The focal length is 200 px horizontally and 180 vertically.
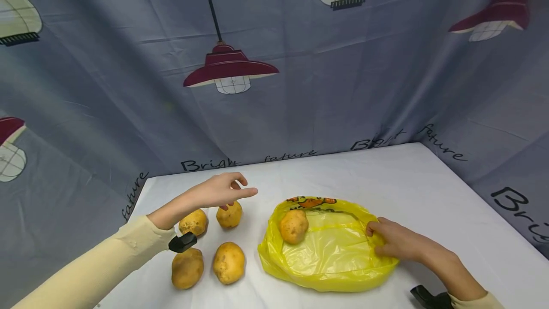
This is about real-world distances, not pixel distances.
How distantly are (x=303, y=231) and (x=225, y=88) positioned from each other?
1.361 feet

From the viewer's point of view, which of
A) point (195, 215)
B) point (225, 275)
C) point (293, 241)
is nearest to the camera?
point (225, 275)

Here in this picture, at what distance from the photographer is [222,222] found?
0.525 meters

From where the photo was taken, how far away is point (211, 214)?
599mm

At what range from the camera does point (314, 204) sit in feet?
1.784

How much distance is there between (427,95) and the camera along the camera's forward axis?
593mm

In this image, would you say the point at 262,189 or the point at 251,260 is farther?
the point at 262,189

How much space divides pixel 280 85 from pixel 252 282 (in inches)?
19.69

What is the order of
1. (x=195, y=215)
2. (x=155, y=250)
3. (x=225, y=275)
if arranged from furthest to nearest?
(x=195, y=215), (x=225, y=275), (x=155, y=250)

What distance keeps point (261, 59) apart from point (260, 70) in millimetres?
26

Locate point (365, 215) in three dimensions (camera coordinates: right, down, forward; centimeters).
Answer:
(23.7, 16.4, 49.3)

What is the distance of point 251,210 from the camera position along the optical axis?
1.944 ft

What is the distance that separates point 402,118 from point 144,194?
2.868 feet

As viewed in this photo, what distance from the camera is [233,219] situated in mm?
539

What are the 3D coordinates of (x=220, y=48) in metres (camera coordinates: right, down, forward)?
(-0.094, -0.229, 0.395)

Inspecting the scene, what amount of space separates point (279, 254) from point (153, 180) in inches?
20.76

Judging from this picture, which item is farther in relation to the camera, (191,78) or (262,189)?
(262,189)

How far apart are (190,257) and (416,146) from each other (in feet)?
2.651

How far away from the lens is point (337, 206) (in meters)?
0.531

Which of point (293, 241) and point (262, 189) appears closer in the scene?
point (293, 241)

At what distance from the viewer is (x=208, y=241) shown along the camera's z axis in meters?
0.533

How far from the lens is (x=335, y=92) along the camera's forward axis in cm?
50.3

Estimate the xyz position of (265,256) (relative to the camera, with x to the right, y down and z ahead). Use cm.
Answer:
(-0.6, 25.4, 45.8)
